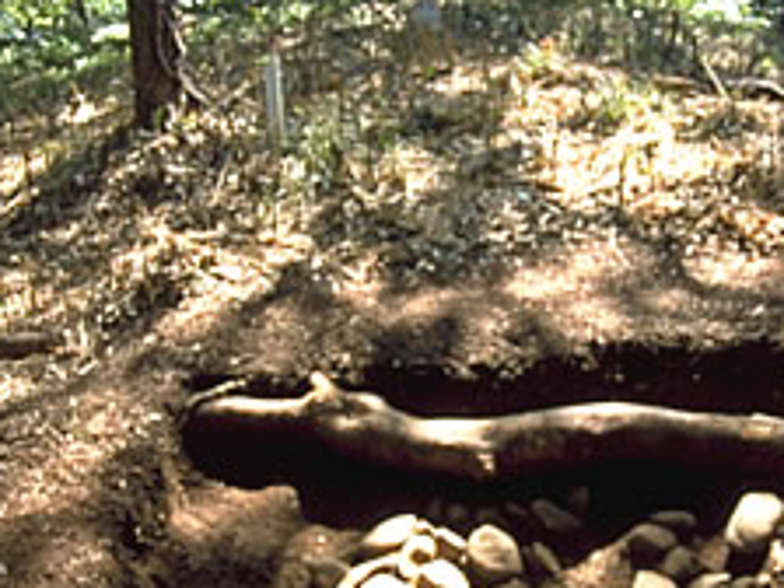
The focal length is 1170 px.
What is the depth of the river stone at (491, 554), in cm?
353.5
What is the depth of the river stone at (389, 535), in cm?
360.0
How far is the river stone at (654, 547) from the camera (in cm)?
352.4
